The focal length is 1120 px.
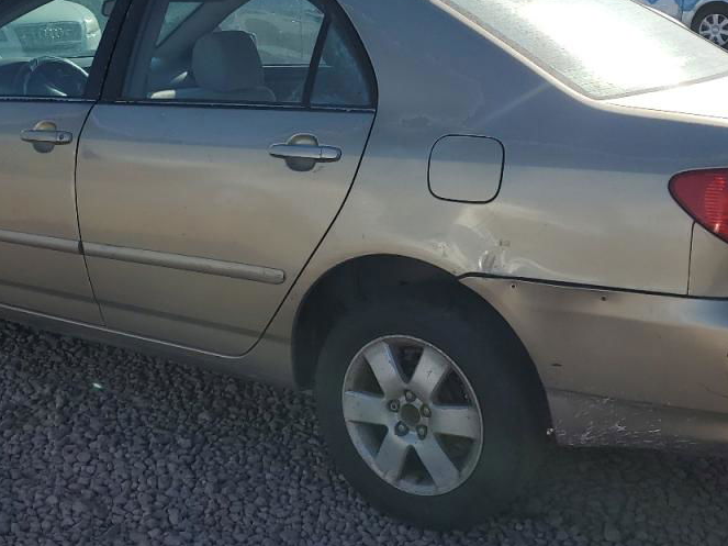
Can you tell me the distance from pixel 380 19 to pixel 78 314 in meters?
1.56

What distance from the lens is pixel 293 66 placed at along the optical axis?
3.48 m

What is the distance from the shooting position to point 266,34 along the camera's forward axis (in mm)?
3755

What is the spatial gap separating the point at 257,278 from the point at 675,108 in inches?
52.0

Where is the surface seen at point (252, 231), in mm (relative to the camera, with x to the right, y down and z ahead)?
(-338, -127, 3365)

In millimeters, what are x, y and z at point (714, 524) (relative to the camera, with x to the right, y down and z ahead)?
(1047, 750, 3381)

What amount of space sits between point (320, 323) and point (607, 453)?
1102 millimetres

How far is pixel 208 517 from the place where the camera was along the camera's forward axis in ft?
11.2

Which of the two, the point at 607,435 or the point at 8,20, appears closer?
the point at 607,435

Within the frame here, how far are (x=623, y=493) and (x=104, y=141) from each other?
202cm

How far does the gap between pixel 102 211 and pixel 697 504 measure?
2.12 m

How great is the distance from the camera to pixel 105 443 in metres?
3.89

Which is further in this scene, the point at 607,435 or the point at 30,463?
the point at 30,463

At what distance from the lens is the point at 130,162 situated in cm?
360

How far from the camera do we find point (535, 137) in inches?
115

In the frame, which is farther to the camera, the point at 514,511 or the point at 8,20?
the point at 8,20

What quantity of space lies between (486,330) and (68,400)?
188cm

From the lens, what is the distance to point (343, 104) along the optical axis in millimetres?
3250

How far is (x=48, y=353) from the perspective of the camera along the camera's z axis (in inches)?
183

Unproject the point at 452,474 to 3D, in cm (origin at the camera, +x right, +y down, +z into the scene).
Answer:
(25, 57, 320)

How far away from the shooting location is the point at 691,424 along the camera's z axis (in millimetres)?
2914
